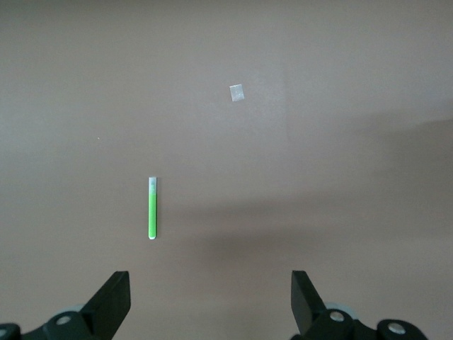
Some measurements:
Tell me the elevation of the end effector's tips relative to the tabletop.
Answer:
39.8 cm.
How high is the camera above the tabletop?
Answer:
55.0 cm.
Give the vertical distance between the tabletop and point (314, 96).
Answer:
0.0 cm.
